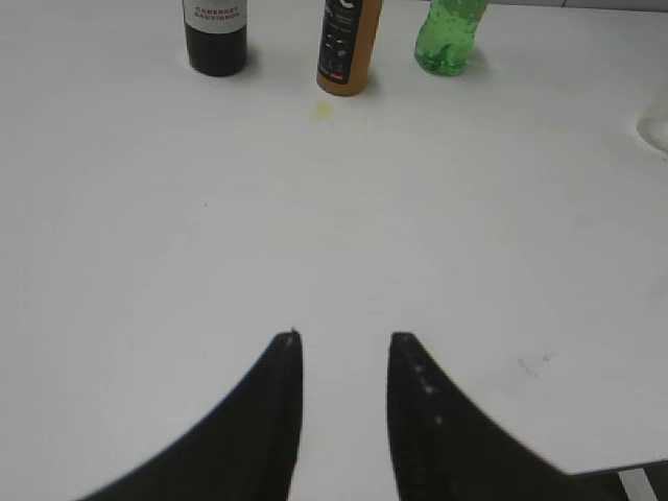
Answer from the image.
[request] is the spot at pixel <7, 187> nearer to camera compared to the spot at pixel <15, 450>
[reply] nope
[request] please estimate depth for the spot at pixel <367, 189>
Report lengths in mm.
[reply] 453
[request] I need to know which is nearer the camera, the spot at pixel <212, 442> or the spot at pixel <565, 31>.
[reply] spot at pixel <212, 442>
[request] What is the direct line distance between the spot at pixel <15, 450> and the spot at pixel <499, 200> (mm)?
[reply] 398
[request] Distance from the spot at pixel <7, 187> to the spot at pixel <565, 31> (mm)?
[reply] 633
[request] Distance of the spot at pixel <499, 200> from the lens (mm)?
[reply] 458
[request] Let me know whether the spot at pixel <583, 138> is farther from the camera than 200 mm.
[reply] yep
